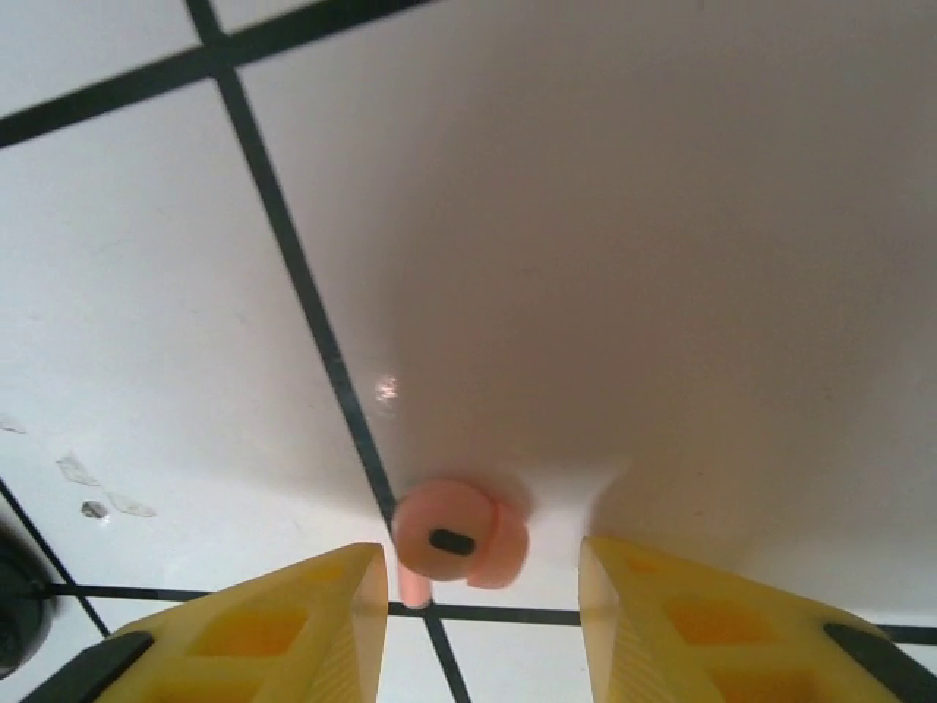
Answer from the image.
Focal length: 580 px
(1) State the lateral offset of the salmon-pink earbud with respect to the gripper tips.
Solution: 0.4 centimeters left.
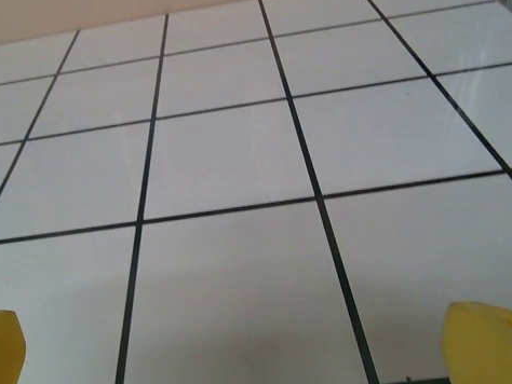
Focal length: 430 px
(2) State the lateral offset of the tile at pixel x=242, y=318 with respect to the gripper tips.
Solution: 0.8 centimeters right.
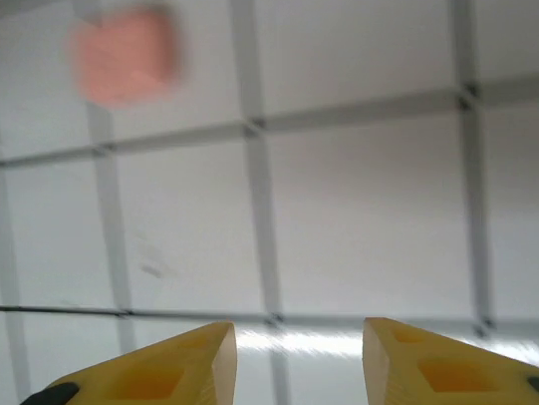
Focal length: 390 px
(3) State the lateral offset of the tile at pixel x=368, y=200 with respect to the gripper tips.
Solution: 3.4 centimeters right.
